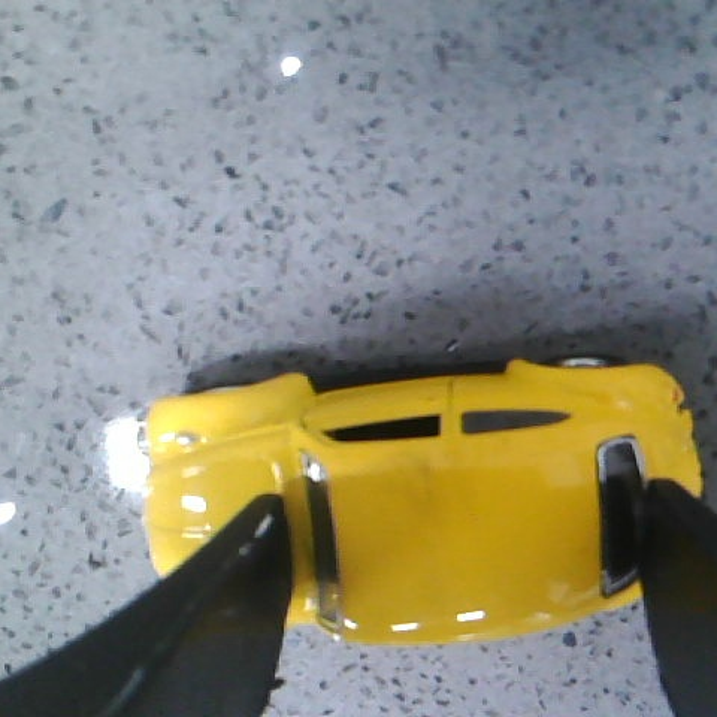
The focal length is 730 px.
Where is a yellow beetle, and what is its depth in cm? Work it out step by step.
Position in the image: (460, 507)
Edge pixels: (145, 521), (701, 487)
Apparent size = √((701 − 145)² + (521 − 487)²) = 557 px
Physical size ≈ 9.2 cm
Depth = focal length × physical size / apparent size = 730 × 9.2 / 557 = 12.1 cm
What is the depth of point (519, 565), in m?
0.111
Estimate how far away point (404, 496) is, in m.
0.111
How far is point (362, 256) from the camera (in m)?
0.147
